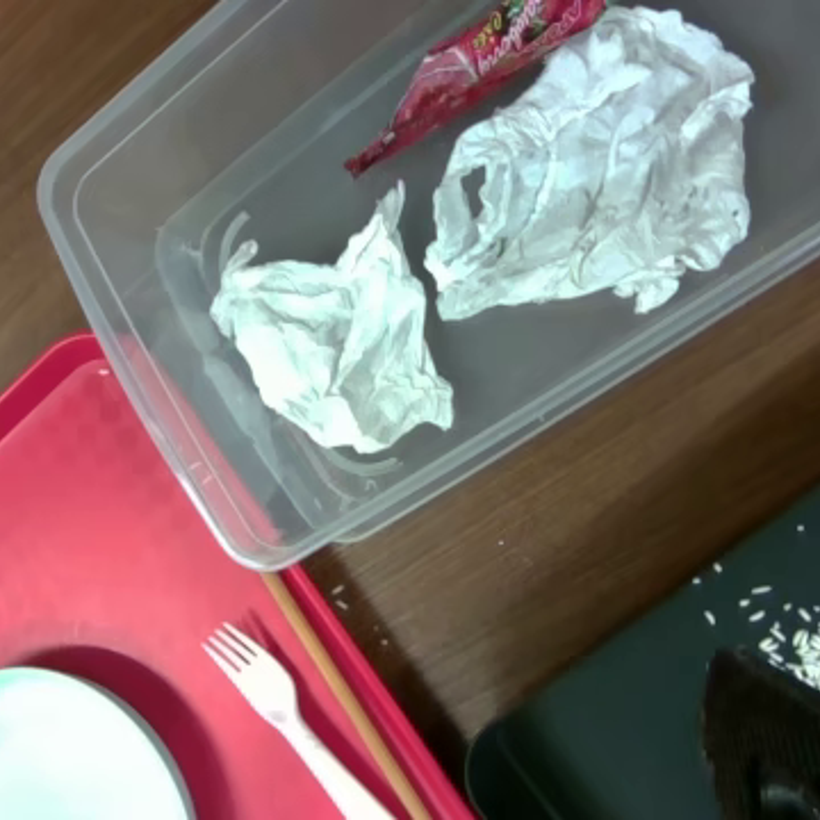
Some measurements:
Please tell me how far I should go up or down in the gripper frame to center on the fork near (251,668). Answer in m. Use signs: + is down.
0.20
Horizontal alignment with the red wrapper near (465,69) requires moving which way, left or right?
right
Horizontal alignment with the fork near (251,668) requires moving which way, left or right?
left
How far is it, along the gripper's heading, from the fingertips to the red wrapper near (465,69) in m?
0.28
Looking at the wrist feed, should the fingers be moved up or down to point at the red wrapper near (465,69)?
up
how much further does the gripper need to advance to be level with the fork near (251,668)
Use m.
0.20
